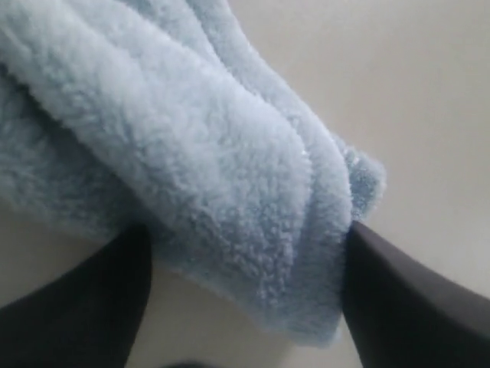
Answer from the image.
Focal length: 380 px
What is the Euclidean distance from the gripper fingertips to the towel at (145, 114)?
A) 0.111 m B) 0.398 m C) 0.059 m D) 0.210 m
C)
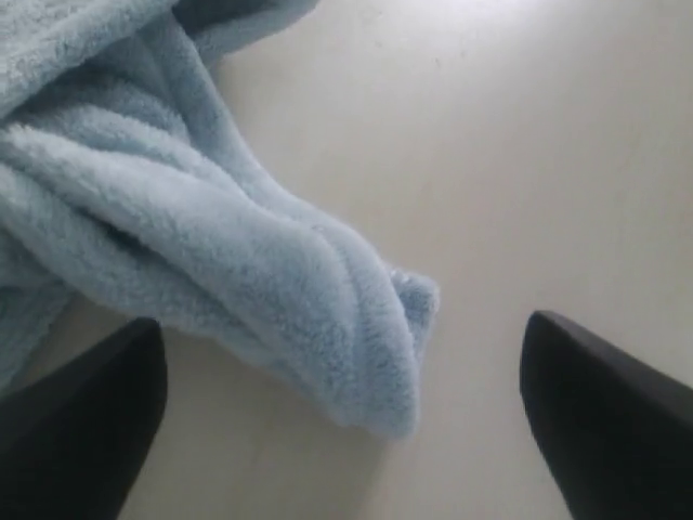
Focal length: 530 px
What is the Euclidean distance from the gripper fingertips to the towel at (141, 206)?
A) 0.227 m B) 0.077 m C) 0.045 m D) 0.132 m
B)
